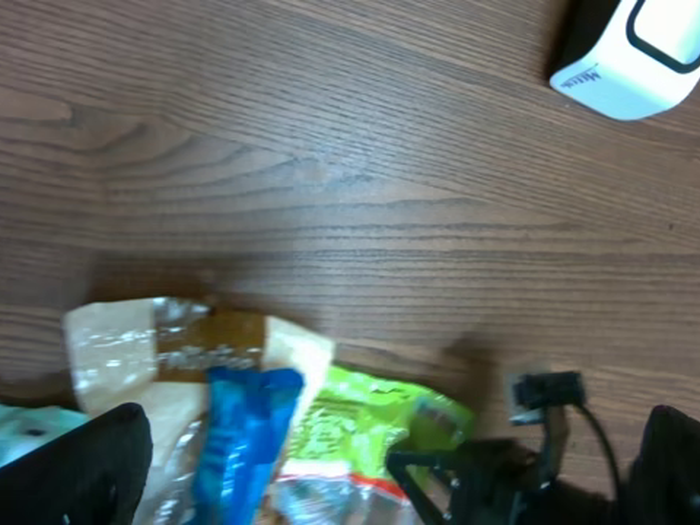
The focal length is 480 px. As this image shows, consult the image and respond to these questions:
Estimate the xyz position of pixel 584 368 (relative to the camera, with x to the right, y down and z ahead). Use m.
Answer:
(0.212, 0.096, 0.411)

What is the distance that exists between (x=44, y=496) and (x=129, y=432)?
0.062 ft

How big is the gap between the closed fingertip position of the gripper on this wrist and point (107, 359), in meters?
0.25

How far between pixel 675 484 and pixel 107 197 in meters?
0.31

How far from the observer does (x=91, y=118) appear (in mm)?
292

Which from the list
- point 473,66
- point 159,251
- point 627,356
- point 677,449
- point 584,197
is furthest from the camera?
point 627,356

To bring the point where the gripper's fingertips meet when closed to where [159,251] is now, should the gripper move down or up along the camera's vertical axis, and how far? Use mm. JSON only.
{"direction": "up", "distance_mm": 41}

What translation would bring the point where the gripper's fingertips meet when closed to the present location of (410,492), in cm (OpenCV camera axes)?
(3.5, 12.4, 22.7)

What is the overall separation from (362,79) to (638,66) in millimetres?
187

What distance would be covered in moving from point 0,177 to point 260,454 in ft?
0.72

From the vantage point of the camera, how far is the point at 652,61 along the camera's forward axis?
30.2 centimetres

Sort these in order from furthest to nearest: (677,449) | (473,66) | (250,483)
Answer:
(473,66)
(250,483)
(677,449)

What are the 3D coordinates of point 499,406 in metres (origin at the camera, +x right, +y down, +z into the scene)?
(0.128, 0.123, 0.396)

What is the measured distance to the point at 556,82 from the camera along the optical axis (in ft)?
1.14

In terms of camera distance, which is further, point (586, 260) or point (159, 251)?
point (586, 260)

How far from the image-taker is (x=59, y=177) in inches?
11.55

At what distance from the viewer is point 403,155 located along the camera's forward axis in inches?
13.37

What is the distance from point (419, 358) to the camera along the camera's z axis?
14.54 inches

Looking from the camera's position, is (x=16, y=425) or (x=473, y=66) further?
(x=473, y=66)

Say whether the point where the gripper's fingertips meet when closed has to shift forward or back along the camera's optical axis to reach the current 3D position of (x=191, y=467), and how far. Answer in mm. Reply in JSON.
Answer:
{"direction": "forward", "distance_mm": 195}

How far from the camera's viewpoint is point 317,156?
1.069 feet

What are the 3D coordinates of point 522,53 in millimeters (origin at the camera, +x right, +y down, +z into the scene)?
(131, -159, 348)

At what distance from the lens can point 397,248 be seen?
350mm

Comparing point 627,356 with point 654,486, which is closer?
point 654,486

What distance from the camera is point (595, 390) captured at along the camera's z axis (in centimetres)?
41.9

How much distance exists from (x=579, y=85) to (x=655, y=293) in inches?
8.40

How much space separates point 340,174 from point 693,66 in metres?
0.26
